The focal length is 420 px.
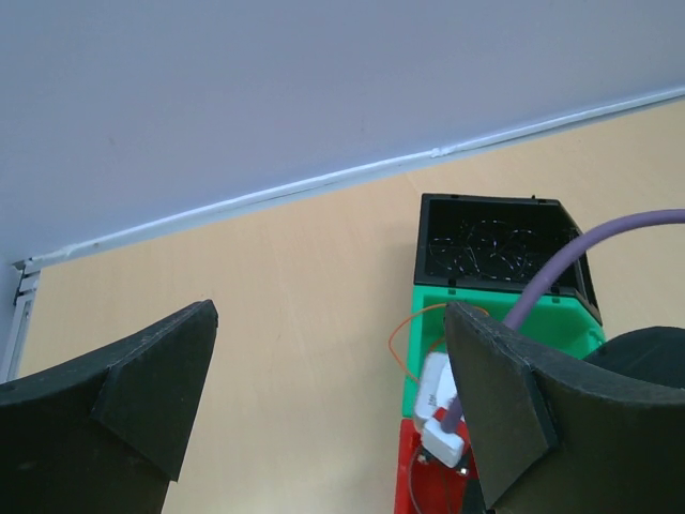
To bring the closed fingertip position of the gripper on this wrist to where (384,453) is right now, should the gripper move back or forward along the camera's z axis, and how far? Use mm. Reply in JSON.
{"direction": "forward", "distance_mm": 218}

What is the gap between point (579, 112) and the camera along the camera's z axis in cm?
63.2

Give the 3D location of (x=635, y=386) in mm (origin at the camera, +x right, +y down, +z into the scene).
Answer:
(52, 22, 75)

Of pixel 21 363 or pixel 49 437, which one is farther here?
pixel 21 363

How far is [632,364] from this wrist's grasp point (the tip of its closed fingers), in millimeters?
116

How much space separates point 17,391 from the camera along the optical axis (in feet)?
0.241

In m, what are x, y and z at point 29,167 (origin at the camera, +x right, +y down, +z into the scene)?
(-0.361, -0.109, 0.472)

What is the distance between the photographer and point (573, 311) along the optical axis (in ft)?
1.156

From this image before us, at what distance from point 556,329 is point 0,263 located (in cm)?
66.9

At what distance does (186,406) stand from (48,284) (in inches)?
19.95

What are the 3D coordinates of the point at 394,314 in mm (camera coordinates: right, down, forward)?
(52, 55, 451)

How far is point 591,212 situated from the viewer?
0.513 m

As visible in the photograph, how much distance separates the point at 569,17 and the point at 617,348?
1.703 feet

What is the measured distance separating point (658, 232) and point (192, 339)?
55.0cm

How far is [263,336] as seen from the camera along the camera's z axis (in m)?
0.446

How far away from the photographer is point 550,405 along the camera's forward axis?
7.6 centimetres

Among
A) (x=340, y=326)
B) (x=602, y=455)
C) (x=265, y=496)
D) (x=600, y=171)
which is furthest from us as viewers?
(x=600, y=171)

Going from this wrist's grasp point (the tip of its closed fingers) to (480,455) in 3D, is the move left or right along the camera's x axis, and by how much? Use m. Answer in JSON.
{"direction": "right", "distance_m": 0.044}

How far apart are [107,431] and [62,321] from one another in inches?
19.10

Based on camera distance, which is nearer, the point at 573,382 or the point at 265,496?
the point at 573,382

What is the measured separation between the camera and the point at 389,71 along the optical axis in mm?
507

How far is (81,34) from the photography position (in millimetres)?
390

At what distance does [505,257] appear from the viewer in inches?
18.17

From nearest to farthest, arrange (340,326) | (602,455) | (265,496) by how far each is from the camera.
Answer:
1. (602,455)
2. (265,496)
3. (340,326)

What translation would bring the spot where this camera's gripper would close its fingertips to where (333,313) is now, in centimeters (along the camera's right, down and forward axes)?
(-0.7, 3.8, 30.7)

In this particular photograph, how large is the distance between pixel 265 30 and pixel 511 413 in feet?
1.486

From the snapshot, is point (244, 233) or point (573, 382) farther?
point (244, 233)
